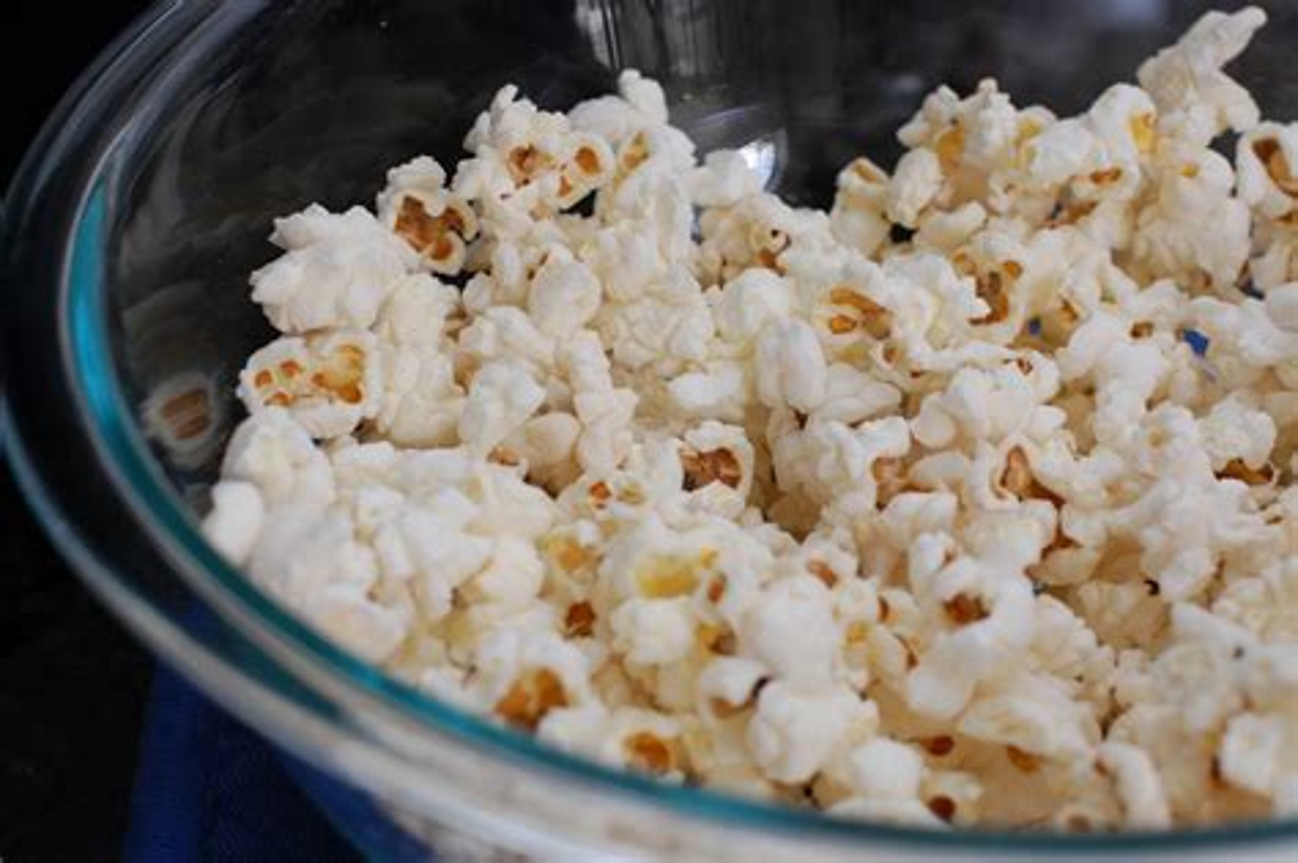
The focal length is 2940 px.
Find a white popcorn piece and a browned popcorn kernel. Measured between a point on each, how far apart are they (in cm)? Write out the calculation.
White popcorn piece: at (329, 269), depth ≈ 50.6 cm
Browned popcorn kernel: at (313, 384), depth ≈ 50.1 cm
Difference across the image ≈ 2.0 cm
Depth difference = 50.6 − 50.1 = 0.5 cm
Distance = √(difference across the image² + depth difference²) = √(2.0² + 0.5²) = 2.1 cm
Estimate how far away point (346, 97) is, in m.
0.549
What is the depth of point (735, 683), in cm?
44.2
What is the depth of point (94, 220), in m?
0.494
